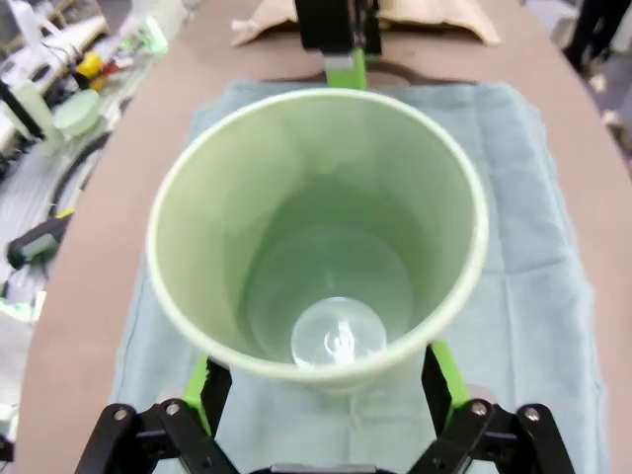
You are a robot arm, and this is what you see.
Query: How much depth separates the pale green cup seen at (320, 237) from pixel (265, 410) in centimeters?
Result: 6.5 centimetres
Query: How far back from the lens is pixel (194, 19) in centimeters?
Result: 50.3 centimetres
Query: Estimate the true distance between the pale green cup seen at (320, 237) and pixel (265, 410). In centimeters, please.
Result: 13.1 centimetres
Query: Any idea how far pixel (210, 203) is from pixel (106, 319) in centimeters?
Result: 21.6 centimetres
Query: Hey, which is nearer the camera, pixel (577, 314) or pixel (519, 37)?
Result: Pixel (577, 314)
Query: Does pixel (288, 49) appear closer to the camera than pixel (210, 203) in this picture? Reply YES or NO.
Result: NO
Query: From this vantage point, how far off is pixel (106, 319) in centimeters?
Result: 25.9 centimetres
